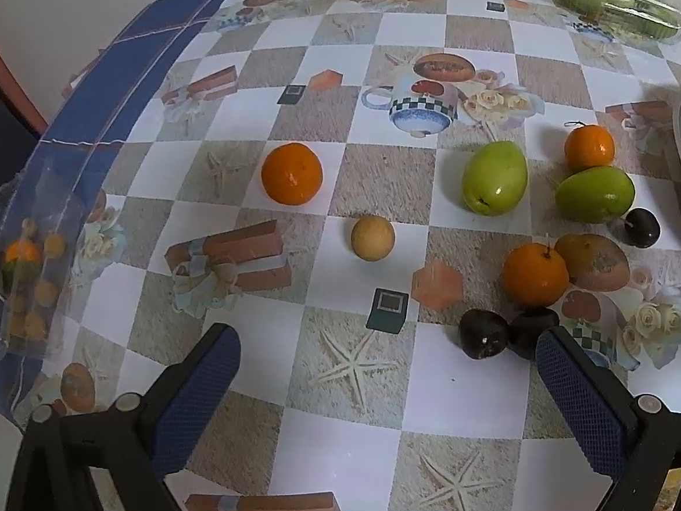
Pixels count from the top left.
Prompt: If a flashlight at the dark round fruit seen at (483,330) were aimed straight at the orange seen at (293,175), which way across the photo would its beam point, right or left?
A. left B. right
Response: A

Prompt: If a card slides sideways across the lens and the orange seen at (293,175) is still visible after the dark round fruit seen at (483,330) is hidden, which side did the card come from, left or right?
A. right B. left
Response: A

